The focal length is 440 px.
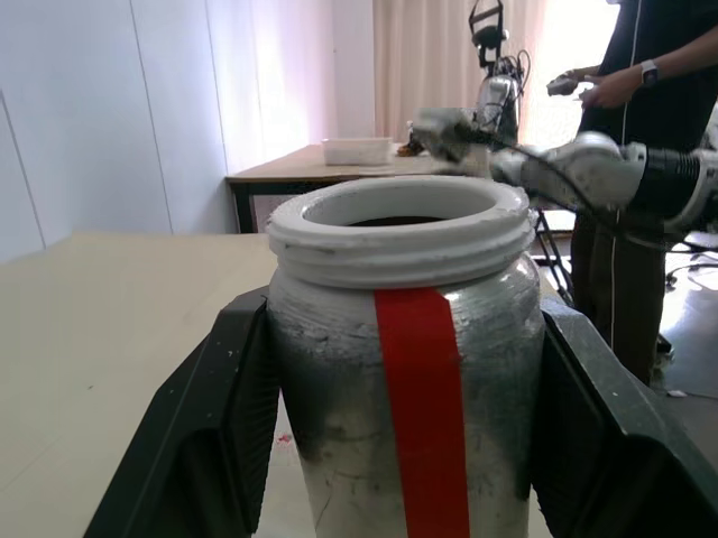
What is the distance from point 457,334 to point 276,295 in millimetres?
30

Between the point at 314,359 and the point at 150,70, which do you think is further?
the point at 150,70

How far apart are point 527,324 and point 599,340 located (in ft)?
0.042

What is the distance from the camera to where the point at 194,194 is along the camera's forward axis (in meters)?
1.071

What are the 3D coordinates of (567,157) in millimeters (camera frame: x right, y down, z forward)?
(178, -96, 375)

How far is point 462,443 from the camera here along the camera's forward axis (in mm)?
66

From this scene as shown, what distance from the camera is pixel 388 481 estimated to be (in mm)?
70

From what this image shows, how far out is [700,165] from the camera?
354mm

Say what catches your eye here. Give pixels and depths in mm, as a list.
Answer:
- person (651, 67): 905 mm

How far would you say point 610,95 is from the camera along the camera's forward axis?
93.3 cm

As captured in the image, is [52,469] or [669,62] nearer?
[52,469]

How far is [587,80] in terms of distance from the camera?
1.019m

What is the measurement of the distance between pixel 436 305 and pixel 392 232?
0.012 m

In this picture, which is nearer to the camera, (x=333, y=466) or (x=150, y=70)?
(x=333, y=466)

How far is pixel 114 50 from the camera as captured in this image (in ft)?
2.747

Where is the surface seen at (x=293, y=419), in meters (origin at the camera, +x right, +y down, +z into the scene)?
(-0.012, 0.027, 0.079)

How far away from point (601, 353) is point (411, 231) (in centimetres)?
3.5

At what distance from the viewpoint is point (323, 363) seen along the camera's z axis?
67 millimetres
